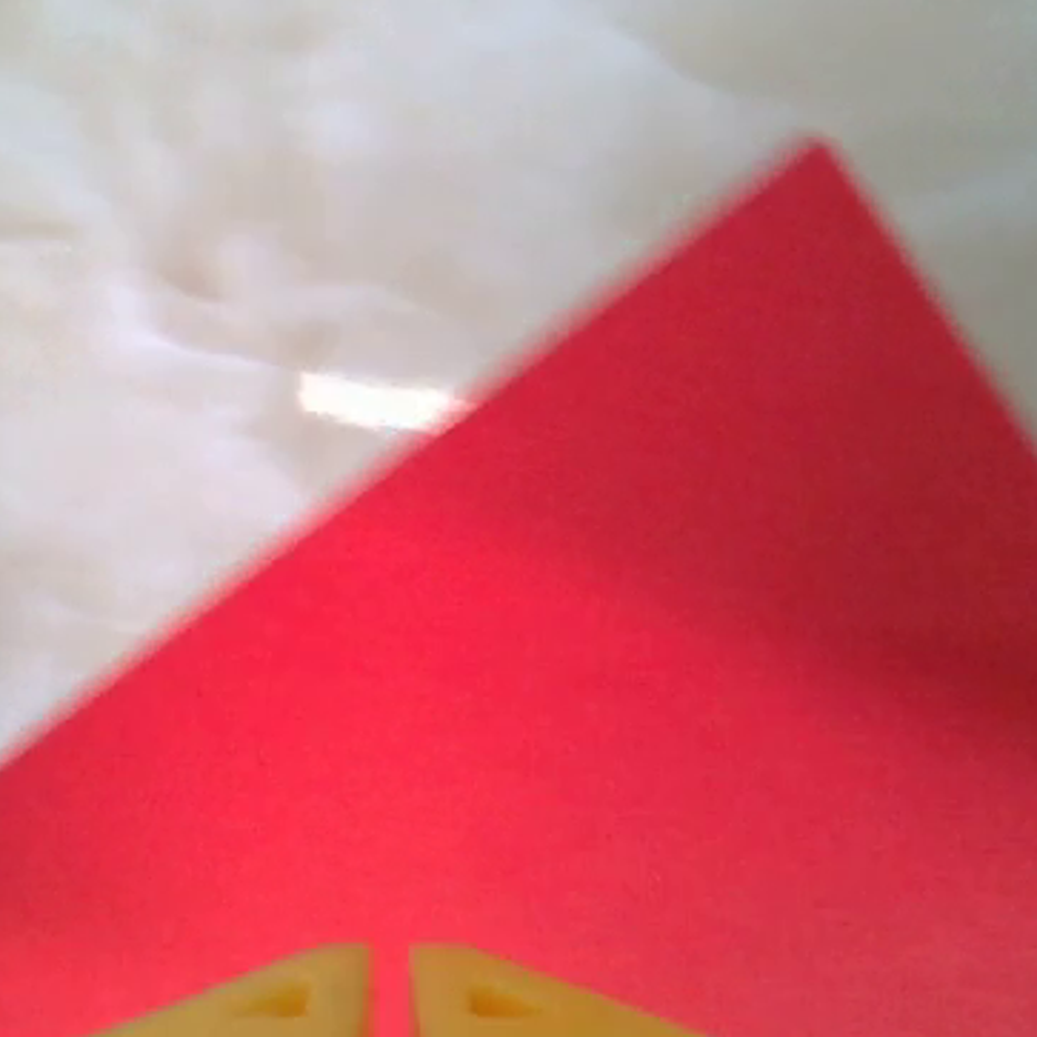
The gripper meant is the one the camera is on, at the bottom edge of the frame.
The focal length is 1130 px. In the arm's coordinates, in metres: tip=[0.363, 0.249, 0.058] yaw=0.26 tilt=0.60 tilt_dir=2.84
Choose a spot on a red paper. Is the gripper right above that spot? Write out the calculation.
Red paper: pixel (724, 689)
Going straight down, the gripper lands at: (592, 814)
Error right in the picture ≈ 0.015 m
Error up in the picture ≈ 0.017 m
Picture right, in the arm's axes = (cos(yaw), sin(yaw)) = (cos(0.26), sin(0.26)) = (0.966, 0.257)
Picture up, in the arm's axes = (-sin(yaw), cos(yaw)) = (-0.257, 0.966)
Move = error right × picture right + error up × picture up = 0.015 × (0.966, 0.257) + 0.017 × (-0.257, 0.966) = (0.010, 0.020) m
Target = tip + move = (0.363, 0.249) + (0.010, 0.020) = (0.373, 0.269) m
Distance to move = √(0.010² + 0.020²) = 0.022 m
Lined up (within 0.02 m)? 0.022 ≥ 0.02, so no
